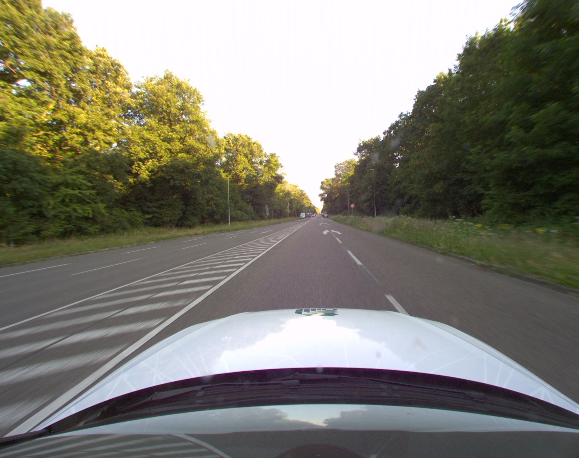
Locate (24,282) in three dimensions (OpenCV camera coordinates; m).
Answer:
(-8.13, 1.59, 8.92)

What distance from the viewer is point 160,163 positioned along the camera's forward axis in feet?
104

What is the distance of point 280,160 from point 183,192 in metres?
27.7

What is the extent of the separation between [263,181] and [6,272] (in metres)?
50.4

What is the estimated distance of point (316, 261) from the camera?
8.74 meters

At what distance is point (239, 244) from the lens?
619 inches

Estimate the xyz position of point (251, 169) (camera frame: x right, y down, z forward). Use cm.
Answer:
(-847, -1369, 6000)

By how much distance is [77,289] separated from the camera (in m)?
7.11

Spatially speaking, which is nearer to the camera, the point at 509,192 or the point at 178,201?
the point at 509,192

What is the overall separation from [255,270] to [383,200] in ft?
118

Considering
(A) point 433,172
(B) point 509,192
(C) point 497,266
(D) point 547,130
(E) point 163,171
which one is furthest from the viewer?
(E) point 163,171

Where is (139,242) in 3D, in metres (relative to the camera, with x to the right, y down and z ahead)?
(-11.98, 1.01, 22.13)

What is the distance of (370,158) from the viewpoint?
45230mm

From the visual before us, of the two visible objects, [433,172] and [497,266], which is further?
[433,172]

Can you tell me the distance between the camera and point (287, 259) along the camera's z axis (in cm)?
924

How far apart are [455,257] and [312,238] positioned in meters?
9.87

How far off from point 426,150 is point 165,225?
30.7 metres

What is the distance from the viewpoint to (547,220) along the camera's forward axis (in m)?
10.1

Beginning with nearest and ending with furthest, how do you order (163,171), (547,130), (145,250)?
1. (547,130)
2. (145,250)
3. (163,171)

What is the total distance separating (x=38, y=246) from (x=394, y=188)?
1446 inches

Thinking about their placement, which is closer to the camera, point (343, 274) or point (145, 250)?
point (343, 274)

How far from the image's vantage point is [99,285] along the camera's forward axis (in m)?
7.29

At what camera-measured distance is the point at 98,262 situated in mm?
12850
